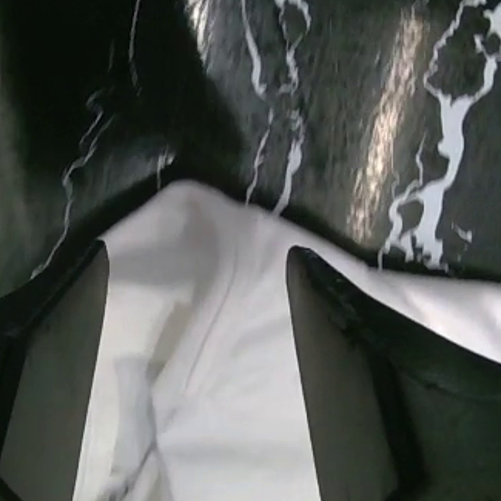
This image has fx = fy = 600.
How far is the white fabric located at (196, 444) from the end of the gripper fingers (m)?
0.092 m
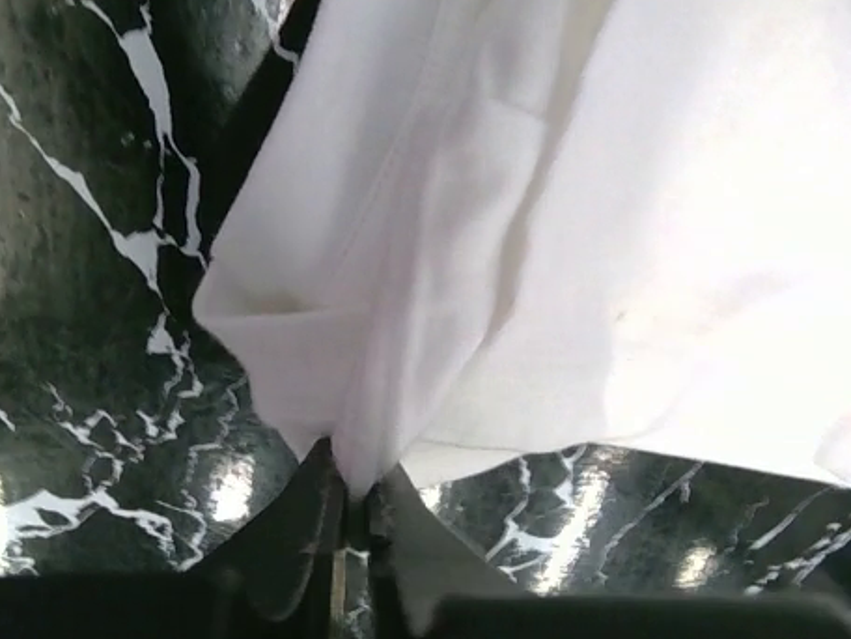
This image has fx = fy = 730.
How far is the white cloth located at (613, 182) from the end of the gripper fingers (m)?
0.080 m
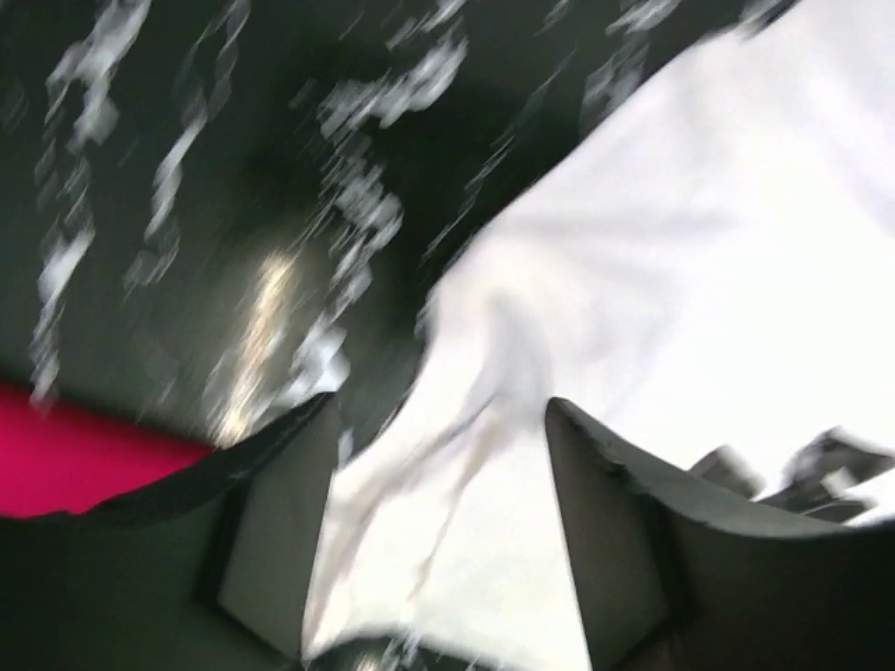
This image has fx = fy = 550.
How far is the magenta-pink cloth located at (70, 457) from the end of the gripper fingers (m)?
0.198 m
